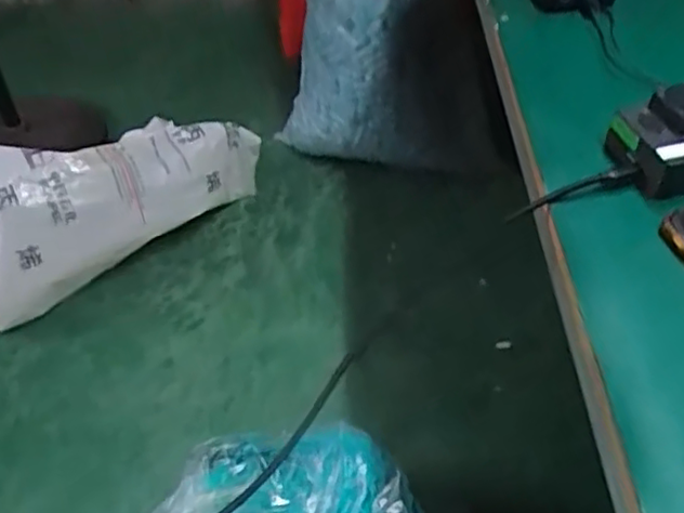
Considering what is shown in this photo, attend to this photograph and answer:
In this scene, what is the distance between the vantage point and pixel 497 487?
3.506 feet

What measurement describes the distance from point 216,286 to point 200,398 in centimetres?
32.8

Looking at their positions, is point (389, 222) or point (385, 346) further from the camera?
point (389, 222)

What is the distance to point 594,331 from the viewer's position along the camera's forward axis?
1.407 feet

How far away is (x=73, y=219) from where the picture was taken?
1437 millimetres

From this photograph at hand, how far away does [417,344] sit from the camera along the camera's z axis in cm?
141.3

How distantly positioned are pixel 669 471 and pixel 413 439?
0.860 metres

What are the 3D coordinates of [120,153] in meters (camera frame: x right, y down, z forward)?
(-0.493, -0.230, 1.547)

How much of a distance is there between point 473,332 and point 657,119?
91.3 cm

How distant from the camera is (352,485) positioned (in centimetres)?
95.6

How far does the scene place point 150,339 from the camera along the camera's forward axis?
1.500 meters

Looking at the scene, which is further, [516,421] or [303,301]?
[303,301]

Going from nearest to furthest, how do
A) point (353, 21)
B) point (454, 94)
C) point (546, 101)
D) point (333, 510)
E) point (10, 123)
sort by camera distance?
point (546, 101) < point (333, 510) < point (353, 21) < point (454, 94) < point (10, 123)

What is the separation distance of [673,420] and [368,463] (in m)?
0.646

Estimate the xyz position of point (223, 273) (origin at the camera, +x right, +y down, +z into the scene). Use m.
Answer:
(-0.255, 0.036, 1.501)

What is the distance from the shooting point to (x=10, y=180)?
1.398 meters

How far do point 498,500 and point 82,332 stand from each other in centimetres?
92.4

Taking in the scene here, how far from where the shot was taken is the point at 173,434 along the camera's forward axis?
1185 mm

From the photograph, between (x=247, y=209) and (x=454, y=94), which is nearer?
(x=454, y=94)

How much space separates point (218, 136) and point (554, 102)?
1167 millimetres

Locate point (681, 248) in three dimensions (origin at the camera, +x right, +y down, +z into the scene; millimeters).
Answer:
(218, -5, 458)

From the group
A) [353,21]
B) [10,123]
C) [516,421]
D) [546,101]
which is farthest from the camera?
[10,123]

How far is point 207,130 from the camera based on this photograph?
1.647m
